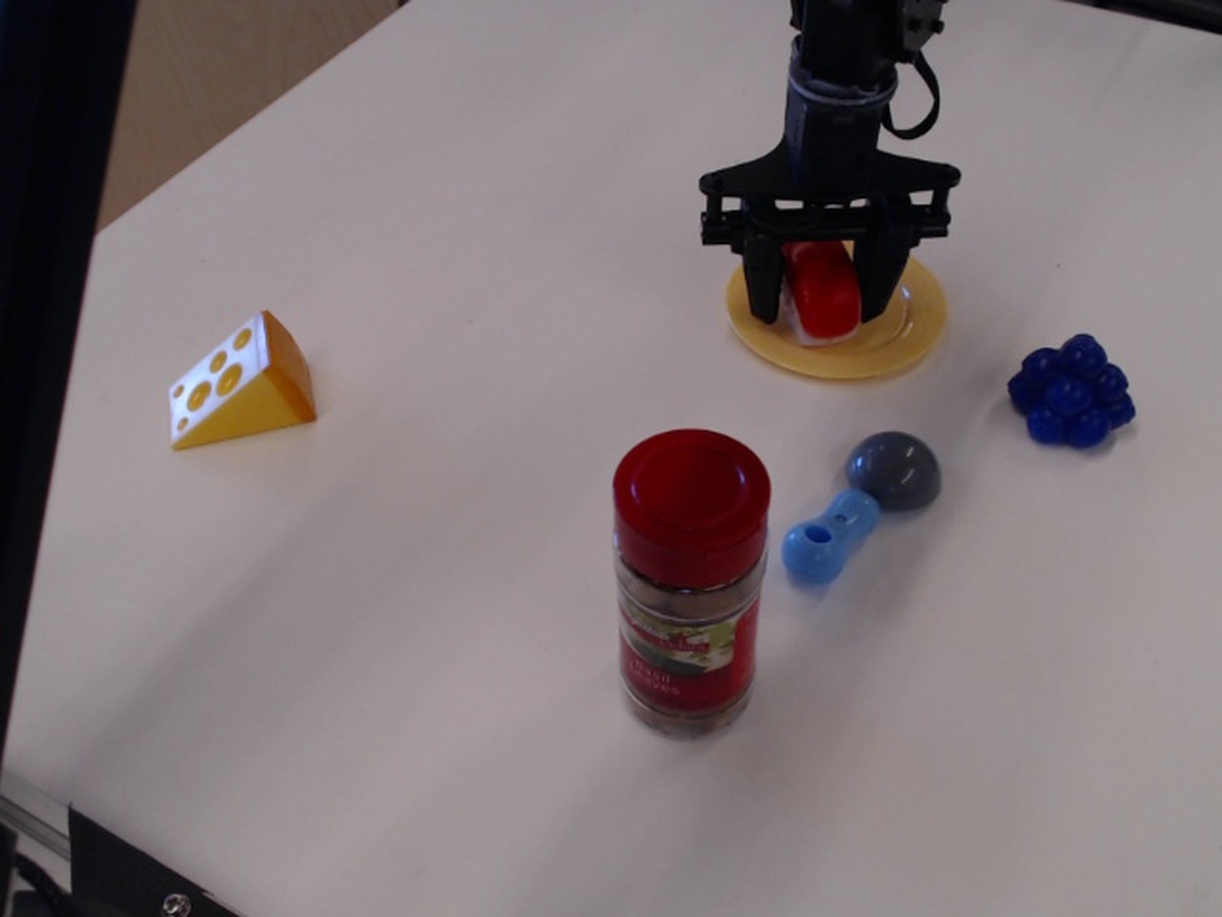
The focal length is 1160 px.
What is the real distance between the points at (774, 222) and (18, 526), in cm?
36.6
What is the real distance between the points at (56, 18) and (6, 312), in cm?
3.7
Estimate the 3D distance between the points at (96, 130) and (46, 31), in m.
0.01
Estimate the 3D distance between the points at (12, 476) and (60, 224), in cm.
3.6
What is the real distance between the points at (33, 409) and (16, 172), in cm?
3.3
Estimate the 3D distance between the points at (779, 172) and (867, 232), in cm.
4.6
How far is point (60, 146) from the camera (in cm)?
14.7
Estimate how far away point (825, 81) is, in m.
0.42
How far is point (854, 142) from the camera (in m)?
0.44
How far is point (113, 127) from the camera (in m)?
0.15
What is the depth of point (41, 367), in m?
0.16
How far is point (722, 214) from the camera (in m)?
0.48
